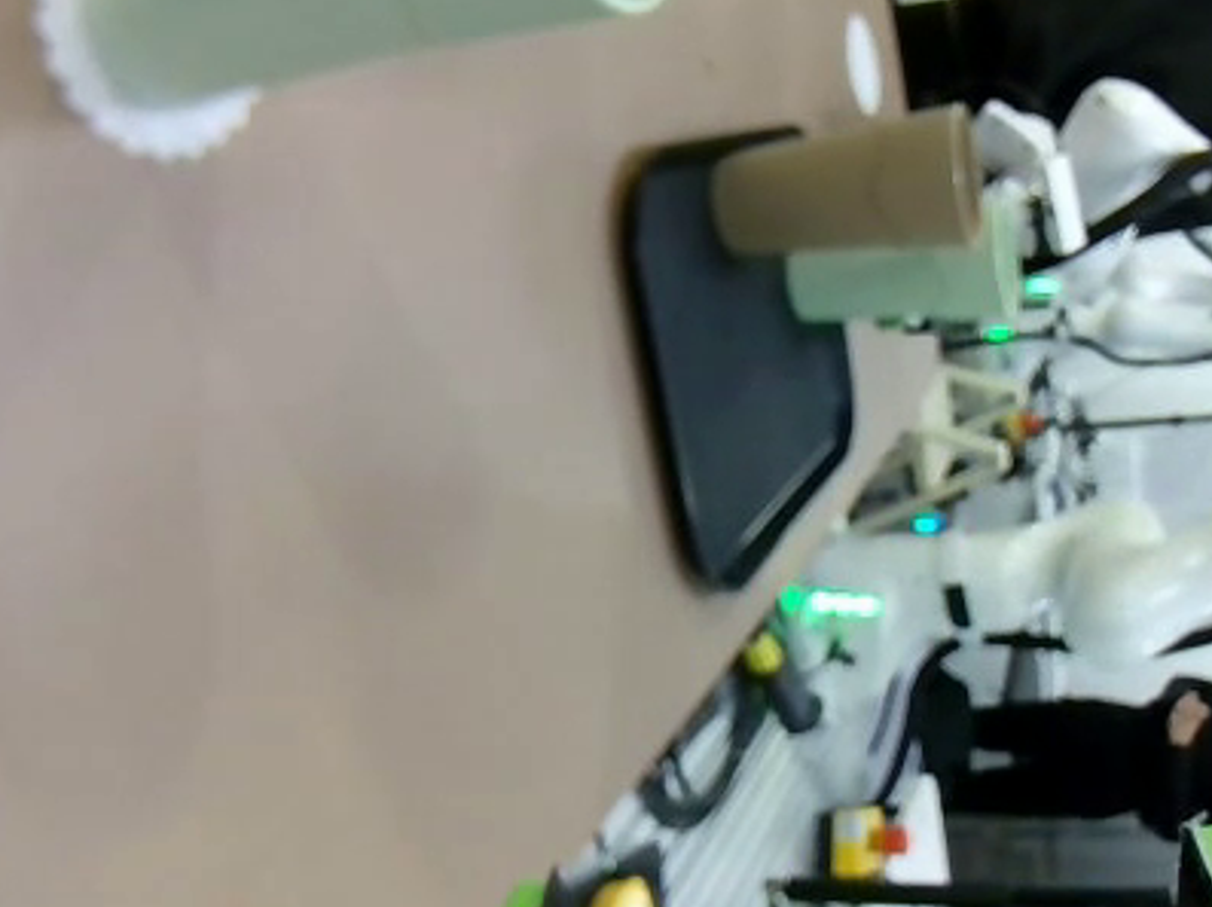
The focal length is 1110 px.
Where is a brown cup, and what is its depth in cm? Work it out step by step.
Pixel: (886, 184)
Opposite edges: (837, 137), (855, 245)
Span in pixels = sqrt((855 - 837)^2 + (245 - 137)^2) = 109 px
Physical span: about 6.0 cm
Distance = focal length * physical span / span in pixels = 1110 * 6.0 / 109 = 61.1 cm
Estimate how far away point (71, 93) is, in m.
0.266
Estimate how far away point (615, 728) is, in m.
0.552
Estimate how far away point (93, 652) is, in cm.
27.8
